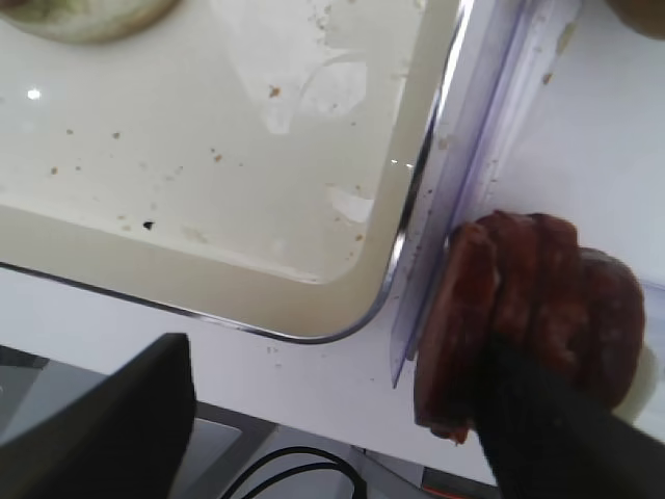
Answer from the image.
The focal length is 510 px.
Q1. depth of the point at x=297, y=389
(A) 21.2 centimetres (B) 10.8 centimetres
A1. (A)

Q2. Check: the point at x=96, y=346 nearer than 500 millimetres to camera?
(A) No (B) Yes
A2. (B)

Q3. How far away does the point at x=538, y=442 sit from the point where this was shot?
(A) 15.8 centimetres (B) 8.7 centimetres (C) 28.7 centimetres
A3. (B)

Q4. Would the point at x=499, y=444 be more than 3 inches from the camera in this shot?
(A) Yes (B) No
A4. (A)

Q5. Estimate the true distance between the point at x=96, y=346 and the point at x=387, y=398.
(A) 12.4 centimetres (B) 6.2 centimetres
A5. (A)

